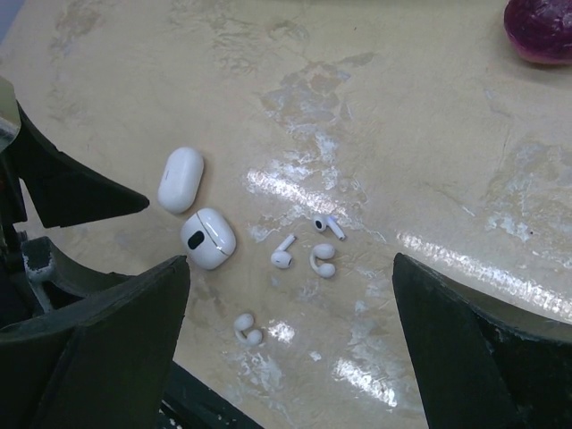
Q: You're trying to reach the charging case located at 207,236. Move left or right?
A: left
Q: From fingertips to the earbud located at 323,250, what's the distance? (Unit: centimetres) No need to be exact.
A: 14 centimetres
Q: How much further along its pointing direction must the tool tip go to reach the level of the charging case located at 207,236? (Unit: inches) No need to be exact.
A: 4 inches
